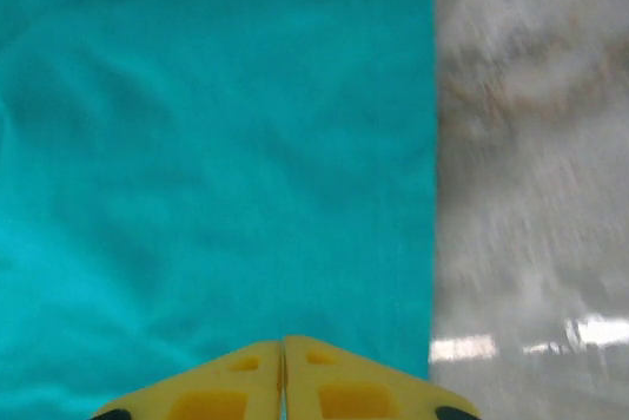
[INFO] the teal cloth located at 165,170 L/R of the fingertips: left
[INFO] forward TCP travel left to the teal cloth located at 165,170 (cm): 10.4
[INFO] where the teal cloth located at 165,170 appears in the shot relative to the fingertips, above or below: above
